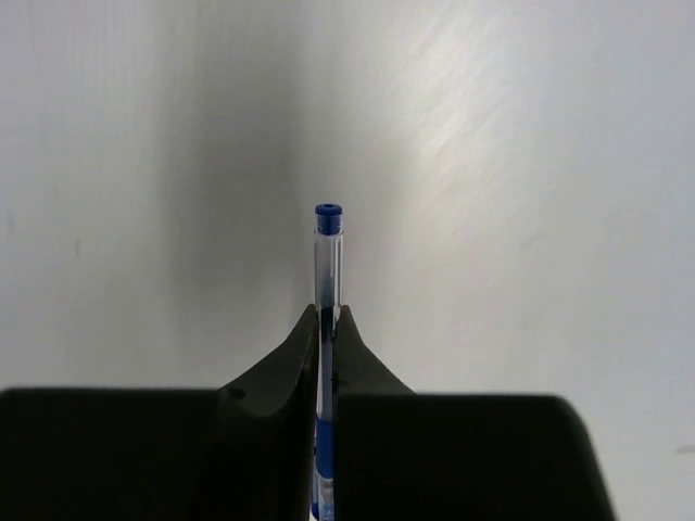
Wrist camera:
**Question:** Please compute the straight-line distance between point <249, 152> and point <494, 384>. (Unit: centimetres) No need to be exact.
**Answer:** It comes to 20 cm.

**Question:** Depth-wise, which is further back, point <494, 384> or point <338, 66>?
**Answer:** Point <494, 384> is further.

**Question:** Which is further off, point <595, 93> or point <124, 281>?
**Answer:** Point <124, 281> is the more distant one.

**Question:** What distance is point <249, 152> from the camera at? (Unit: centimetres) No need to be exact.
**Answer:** I'd estimate 22 cm.

